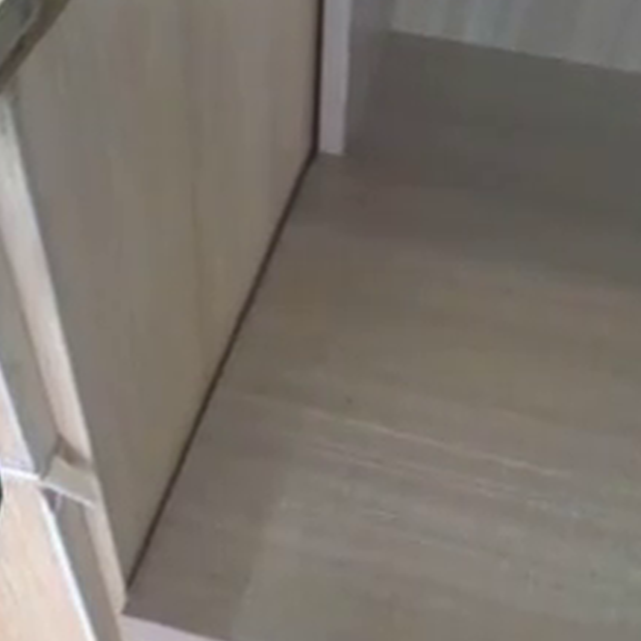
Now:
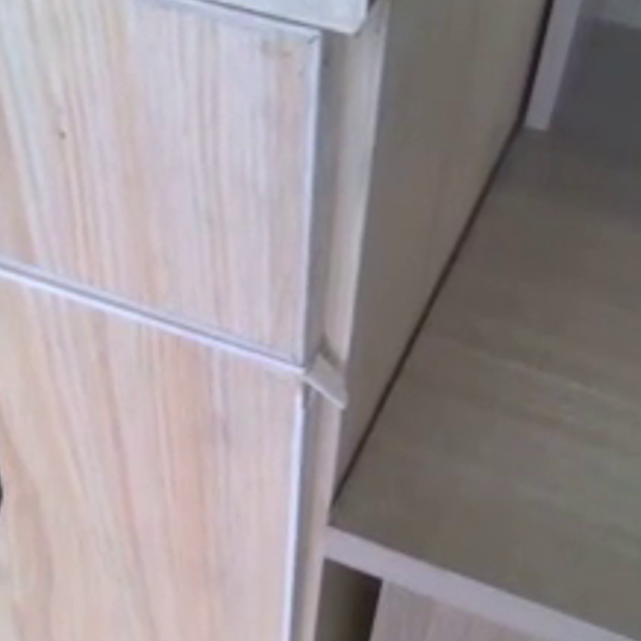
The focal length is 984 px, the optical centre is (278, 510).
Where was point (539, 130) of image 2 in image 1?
[334, 155]
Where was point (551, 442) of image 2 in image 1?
[357, 494]
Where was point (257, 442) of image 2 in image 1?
[21, 545]
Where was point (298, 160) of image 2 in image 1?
out of view
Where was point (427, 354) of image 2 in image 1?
[225, 411]
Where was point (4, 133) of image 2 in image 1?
out of view
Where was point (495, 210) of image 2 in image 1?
[292, 245]
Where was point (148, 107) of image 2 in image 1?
out of view
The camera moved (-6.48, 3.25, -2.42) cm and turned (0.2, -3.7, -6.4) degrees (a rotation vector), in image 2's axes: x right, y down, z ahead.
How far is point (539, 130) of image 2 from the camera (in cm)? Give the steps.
Match in image 1: (334, 155)
Lens distortion: small
Corrected for the turn = (334, 155) rotated by (-0.2, 3.7, 6.4) degrees = (437, 168)
Disparity in x = 437 - 539 = -102 px
Pixels from centre = 437 - 278 = 159 px
Depth = (focal length × move right - pixels from centre × move ahead) / disparity = (984 × (-6.48) - 159 × (-2.42)) / (-102) = (-6376.32 - (-384.78)) / (-102) = -5991.54 / (-102) = 58.7 cm
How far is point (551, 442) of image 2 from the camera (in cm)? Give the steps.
Match in image 1: (357, 494)
Lens distortion: small
Corrected for the turn = (357, 494) rotated by (-0.2, 3.7, 6.4) degrees = (422, 510)
Disparity in x = 422 - 551 = -129 px
Pixels from centre = 422 - 278 = 144 px
Depth = (focal length × move right - pixels from centre × move ahead) / disparity = (984 × (-6.48) - 144 × (-2.42)) / (-129) = (-6376.32 - (-348.48)) / (-129) = -6027.84 / (-129) = 46.7 cm
